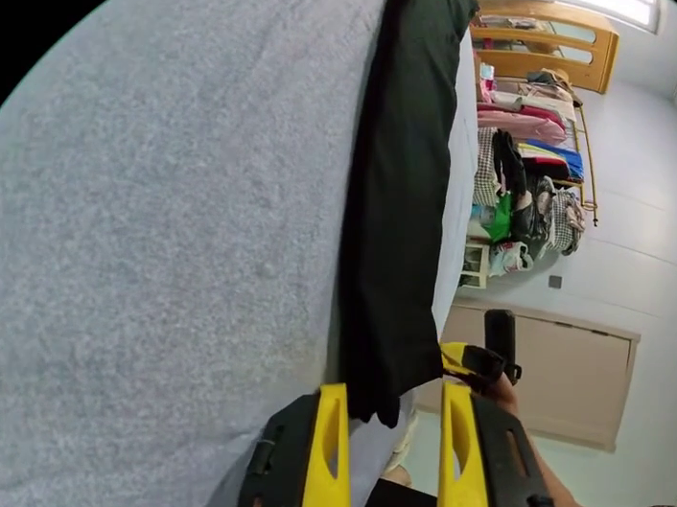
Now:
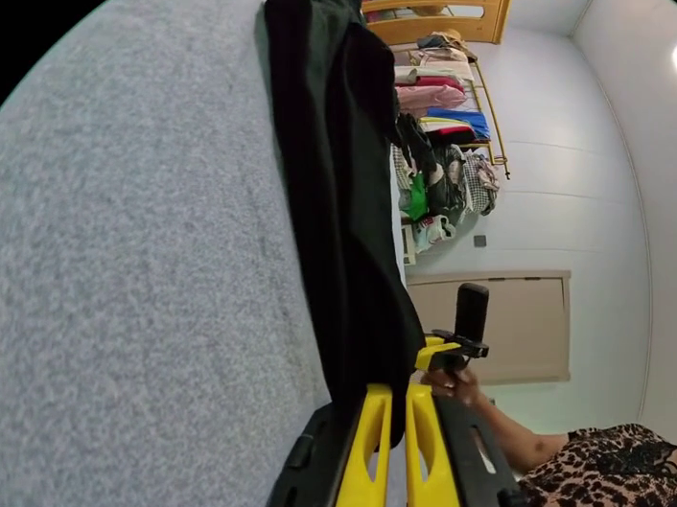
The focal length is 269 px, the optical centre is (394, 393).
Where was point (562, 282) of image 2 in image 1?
[630, 344]
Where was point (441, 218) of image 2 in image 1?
[521, 246]
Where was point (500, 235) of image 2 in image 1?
[576, 280]
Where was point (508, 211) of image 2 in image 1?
[589, 258]
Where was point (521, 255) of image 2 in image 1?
[593, 306]
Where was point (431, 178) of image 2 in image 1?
[519, 203]
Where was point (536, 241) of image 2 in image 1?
[611, 296]
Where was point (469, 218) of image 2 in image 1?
[549, 254]
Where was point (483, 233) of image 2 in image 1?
[560, 274]
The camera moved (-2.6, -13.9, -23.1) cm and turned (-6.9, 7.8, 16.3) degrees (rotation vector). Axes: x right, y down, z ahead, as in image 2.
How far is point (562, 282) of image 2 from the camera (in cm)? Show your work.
Same point in image 1: (630, 344)
Lens distortion: too large to triangulate
Depth by eye ~ 249.2 cm
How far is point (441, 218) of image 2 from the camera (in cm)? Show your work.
Same point in image 1: (521, 246)
Lens distortion: too large to triangulate
Depth by eye ~ 217.2 cm
